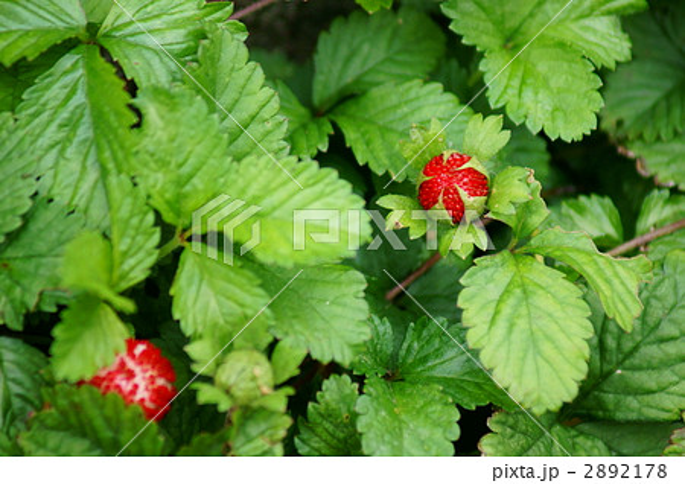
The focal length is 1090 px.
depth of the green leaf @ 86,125 approx. 17.3 centimetres
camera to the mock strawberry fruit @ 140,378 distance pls approx. 15.9 centimetres
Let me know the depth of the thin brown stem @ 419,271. approx. 20.0 centimetres
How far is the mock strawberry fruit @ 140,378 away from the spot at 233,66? approx. 5.2 centimetres
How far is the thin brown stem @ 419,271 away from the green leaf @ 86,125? approx. 6.6 centimetres
